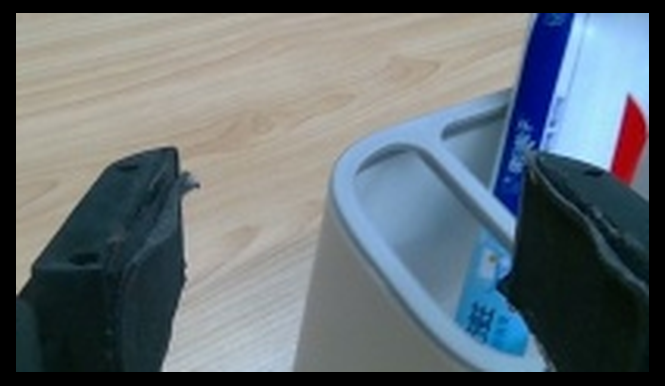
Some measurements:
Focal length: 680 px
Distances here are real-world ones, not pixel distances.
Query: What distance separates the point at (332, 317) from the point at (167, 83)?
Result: 21 centimeters
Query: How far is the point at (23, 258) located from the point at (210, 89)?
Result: 14 centimeters
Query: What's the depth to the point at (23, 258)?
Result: 27 centimeters
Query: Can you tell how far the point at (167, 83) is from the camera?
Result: 35 centimeters
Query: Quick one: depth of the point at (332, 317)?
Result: 19 centimeters
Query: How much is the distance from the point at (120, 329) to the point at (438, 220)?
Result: 13 centimeters
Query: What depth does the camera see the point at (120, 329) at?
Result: 7 centimeters
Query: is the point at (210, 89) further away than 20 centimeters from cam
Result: yes
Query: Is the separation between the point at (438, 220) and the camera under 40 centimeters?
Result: yes
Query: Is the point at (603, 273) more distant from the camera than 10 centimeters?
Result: no
